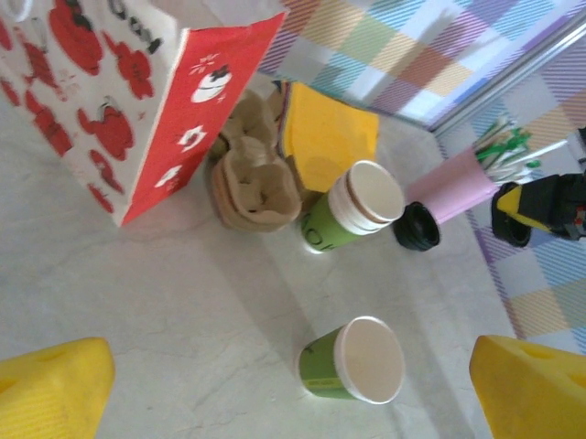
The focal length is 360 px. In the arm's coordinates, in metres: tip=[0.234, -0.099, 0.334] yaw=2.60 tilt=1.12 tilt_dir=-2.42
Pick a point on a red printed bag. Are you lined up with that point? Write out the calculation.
Red printed bag: at (131, 89)
Where the gripper would land if it went straight down: (100, 424)
Gap right in the image ≈ -0.060 m (as if seen from straight overhead; perspective puts the point's pixel right of the landing spot)
Gap up in the image ≈ 0.202 m
Image right, in the arm's axes = (cos(yaw), sin(yaw)) = (cos(2.60), sin(2.60)) = (-0.857, 0.516)
Image up, in the arm's axes = (-sin(yaw), cos(yaw)) = (-0.516, -0.857)
Move = gap right * image right + gap up * image up = -0.060 * (-0.857, 0.516) + 0.202 * (-0.516, -0.857) = (-0.053, -0.204) m
New position = tip + move = (0.234, -0.099) + (-0.053, -0.204) = (0.181, -0.303) m
Length of the move = sqrt((-0.053)^2 + (-0.204)^2) = 0.211 m
Lined up (within 0.02 m)? 0.211 >= 0.02, so no
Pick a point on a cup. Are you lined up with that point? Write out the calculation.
Cup: at (354, 363)
Where the gripper would land if it went straight down: (100, 424)
Gap right in the image ≈ 0.249 m
Gap up in the image ≈ 0.066 m
Image right, in the arm's axes = (cos(yaw), sin(yaw)) = (cos(2.60), sin(2.60)) = (-0.857, 0.516)
Image up, in the arm's axes = (-sin(yaw), cos(yaw)) = (-0.516, -0.857)
Move = gap right * image right + gap up * image up = 0.249 * (-0.857, 0.516) + 0.066 * (-0.516, -0.857) = (-0.247, 0.072) m
New position = tip + move = (0.234, -0.099) + (-0.247, 0.072) = (-0.013, -0.027) m
Length of the move = sqrt((-0.247)^2 + 0.072^2) = 0.257 m
Lined up (within 0.02 m)? 0.257 >= 0.02, so no
